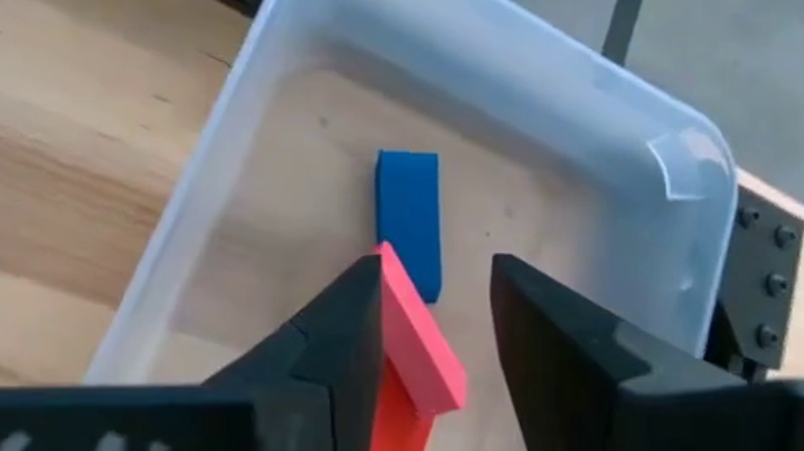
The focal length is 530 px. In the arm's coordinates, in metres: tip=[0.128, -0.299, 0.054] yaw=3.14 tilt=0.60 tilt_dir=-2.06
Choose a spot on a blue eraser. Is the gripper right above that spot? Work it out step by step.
Blue eraser: at (408, 218)
Where the gripper would land: (365, 273)
Offset right in the image: about 0.011 m
Offset up in the image: about 0.017 m
Image right, in the arm's axes = (cos(yaw), sin(yaw)) = (cos(3.14), sin(3.14)) = (-1.000, 0.002)
Image up, in the arm's axes = (-sin(yaw), cos(yaw)) = (-0.002, -1.000)
Move = offset right * image right + offset up * image up = 0.011 * (-1.000, 0.002) + 0.017 * (-0.002, -1.000) = (-0.011, -0.017) m
New position = tip + move = (0.128, -0.299) + (-0.011, -0.017) = (0.117, -0.316) m
Length of the move = sqrt((-0.011)^2 + (-0.017)^2) = 0.02025 m
Lined up (within 0.02 m)? 0.02025 >= 0.02, so no
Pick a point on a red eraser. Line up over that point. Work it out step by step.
Red eraser: at (408, 356)
Where the gripper would land: (365, 273)
Offset right in the image: about -0.005 m (measured parallel to the ground, though from here the point appears right of the landing spot)
Offset up in the image: about -0.017 m
Image right, in the arm's axes = (cos(yaw), sin(yaw)) = (cos(3.14), sin(3.14)) = (-1.000, 0.002)
Image up, in the arm's axes = (-sin(yaw), cos(yaw)) = (-0.002, -1.000)
Move = offset right * image right + offset up * image up = -0.005 * (-1.000, 0.002) + (-0.017) * (-0.002, -1.000) = (0.005, 0.017) m
New position = tip + move = (0.128, -0.299) + (0.005, 0.017) = (0.133, -0.282) m
Length of the move = sqrt(0.005^2 + 0.017^2) = 0.018 m
Lined up to begin with (within 0.02 m)? 0.018 < 0.02, so yes
